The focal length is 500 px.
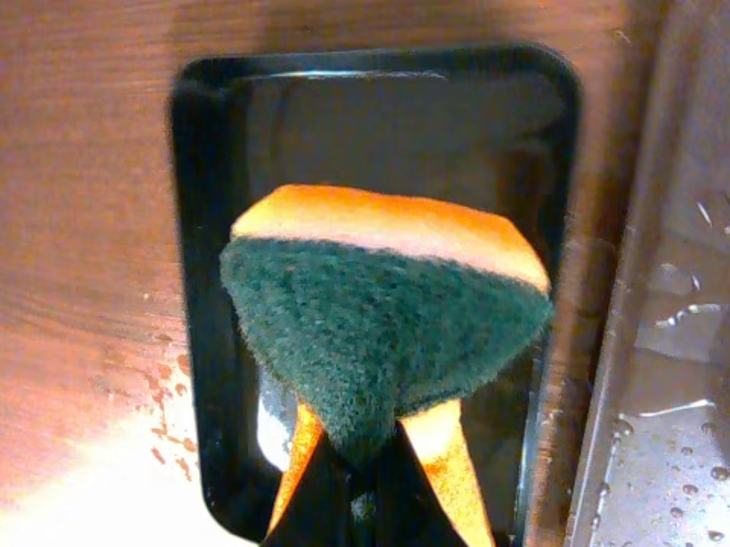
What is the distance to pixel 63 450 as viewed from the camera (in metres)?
0.43

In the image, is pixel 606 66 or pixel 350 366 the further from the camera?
pixel 606 66

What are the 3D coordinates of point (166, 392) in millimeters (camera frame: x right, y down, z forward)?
(-143, 86, 357)

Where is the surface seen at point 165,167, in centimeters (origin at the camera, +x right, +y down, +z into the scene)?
(-12.5, -6.6, 30.9)

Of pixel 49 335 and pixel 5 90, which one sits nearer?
pixel 5 90

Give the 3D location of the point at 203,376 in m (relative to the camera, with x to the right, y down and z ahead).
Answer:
(-0.094, 0.060, 0.288)

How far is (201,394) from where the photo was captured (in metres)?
0.29

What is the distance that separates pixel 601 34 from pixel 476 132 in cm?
6.3

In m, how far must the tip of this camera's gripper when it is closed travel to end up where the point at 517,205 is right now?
0.16

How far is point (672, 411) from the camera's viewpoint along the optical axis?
22.4 cm

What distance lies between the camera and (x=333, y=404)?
0.09 metres

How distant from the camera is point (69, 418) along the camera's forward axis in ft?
1.36

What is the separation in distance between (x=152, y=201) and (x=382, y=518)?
0.989ft

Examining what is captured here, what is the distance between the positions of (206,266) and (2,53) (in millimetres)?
230

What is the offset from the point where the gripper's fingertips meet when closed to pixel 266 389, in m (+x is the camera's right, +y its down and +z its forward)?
(-0.062, 0.040, 0.218)

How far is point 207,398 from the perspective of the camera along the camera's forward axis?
0.29 metres

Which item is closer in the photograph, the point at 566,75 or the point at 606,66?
the point at 566,75

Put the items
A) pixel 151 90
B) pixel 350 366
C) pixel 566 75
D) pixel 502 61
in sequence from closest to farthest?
pixel 350 366, pixel 566 75, pixel 502 61, pixel 151 90

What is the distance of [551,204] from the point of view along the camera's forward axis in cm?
22.2

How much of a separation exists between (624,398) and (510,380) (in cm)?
5.3

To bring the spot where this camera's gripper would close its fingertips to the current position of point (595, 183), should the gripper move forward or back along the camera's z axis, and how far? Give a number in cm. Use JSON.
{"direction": "forward", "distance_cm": 11.9}

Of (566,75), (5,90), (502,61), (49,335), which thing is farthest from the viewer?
(49,335)

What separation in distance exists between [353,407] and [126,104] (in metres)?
0.29

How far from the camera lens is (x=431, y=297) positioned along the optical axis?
98mm

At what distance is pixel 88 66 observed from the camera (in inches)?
12.36

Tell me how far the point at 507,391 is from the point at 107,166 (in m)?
0.29

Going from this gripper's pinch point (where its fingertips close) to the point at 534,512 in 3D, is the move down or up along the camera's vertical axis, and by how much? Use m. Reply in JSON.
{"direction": "down", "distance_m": 0.095}
